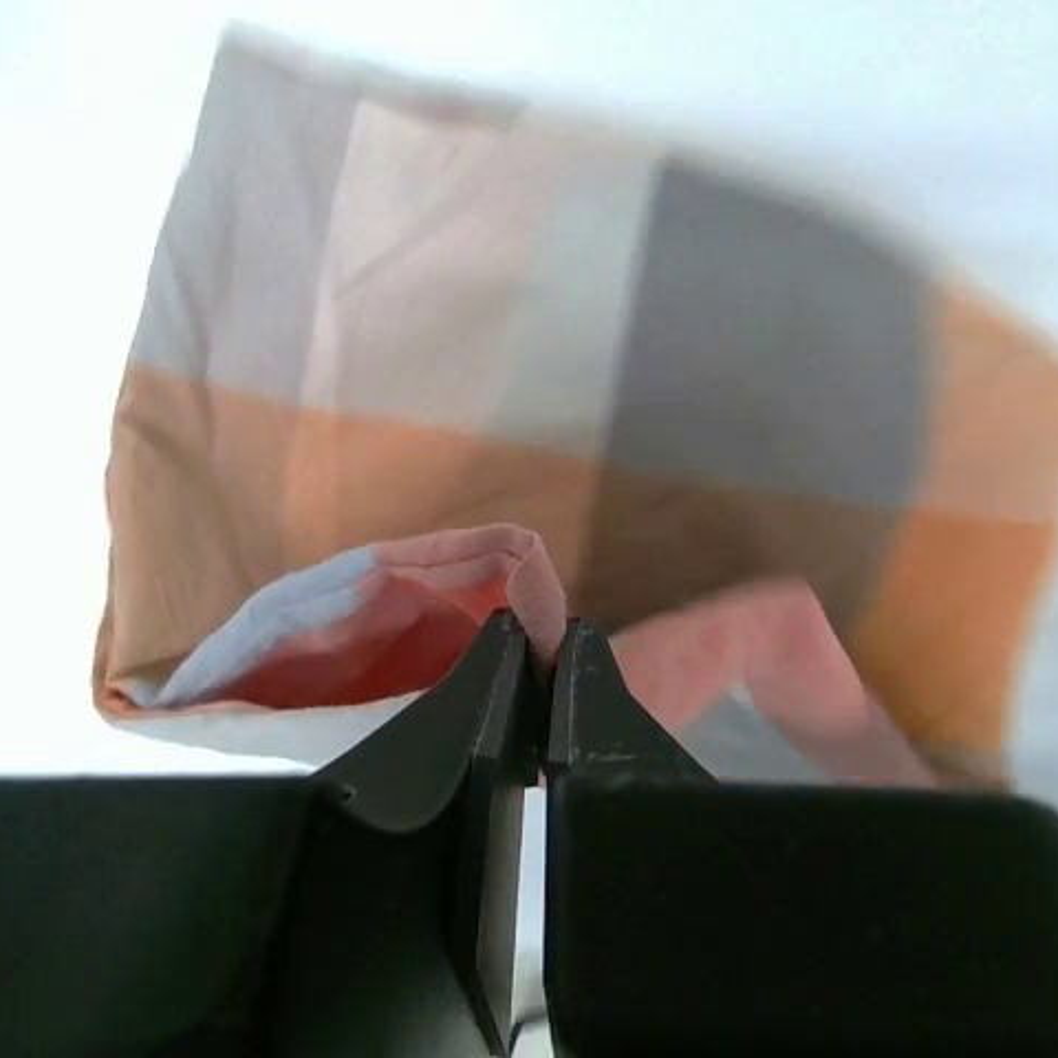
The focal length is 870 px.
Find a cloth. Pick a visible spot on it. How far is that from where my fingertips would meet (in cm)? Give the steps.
Where the fingertips would meet: pixel (542, 634), depth ≈ 14.9 cm
Cloth: pixel (437, 309), depth ≈ 28.7 cm
Ahead = object depth − fingertip depth = 28.7 − 14.9 = 13.8 cm
Right of the fingertips ≈ -4.0 cm
Down from the fingertips ≈ -9.2 cm
Distance = √(ahead² + right² + down²) = √(13.8² + (-4.0)² + (-9.2)²) = 17.1 cm
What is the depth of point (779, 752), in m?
0.287
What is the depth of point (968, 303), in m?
0.326
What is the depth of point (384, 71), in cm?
27.6
